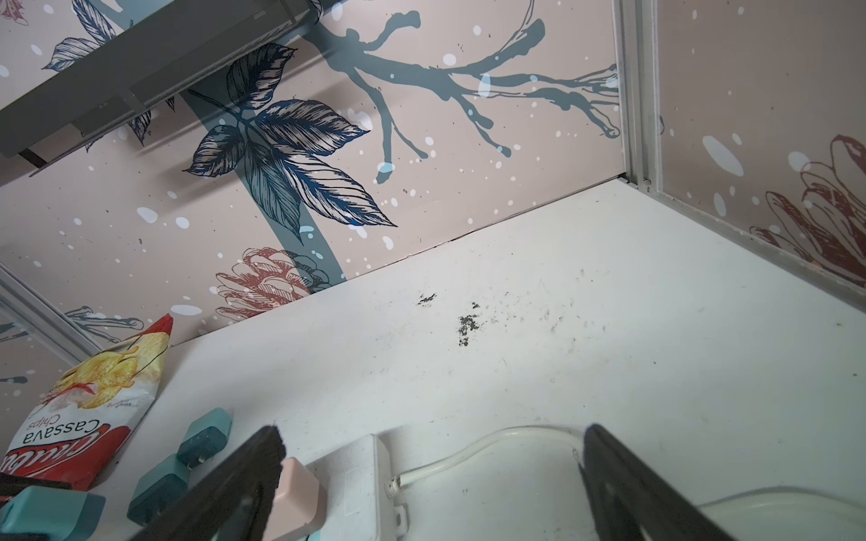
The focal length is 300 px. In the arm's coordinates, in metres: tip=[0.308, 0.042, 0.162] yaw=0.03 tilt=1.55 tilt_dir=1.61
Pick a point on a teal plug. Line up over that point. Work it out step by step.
Teal plug: pixel (205, 438)
Spot straight below the gripper: below the picture
Offset right in the picture ≈ -0.314 m
Offset up in the picture ≈ 0.158 m
Picture right, in the arm's axes = (cos(yaw), sin(yaw)) = (cos(0.03), sin(0.03)) = (1.000, 0.030)
Picture up, in the arm's axes = (-sin(yaw), cos(yaw)) = (-0.030, 1.000)
Move = offset right · picture right + offset up · picture up = -0.314 · (1.000, 0.030) + 0.158 · (-0.030, 1.000) = (-0.319, 0.149) m
Target = tip + move = (0.308, 0.042) + (-0.319, 0.149) = (-0.011, 0.191) m
Length of the move = √((-0.319)² + 0.149²) = 0.352 m
Lined up before moving (within 0.02 m)? 0.352 ≥ 0.02, so no
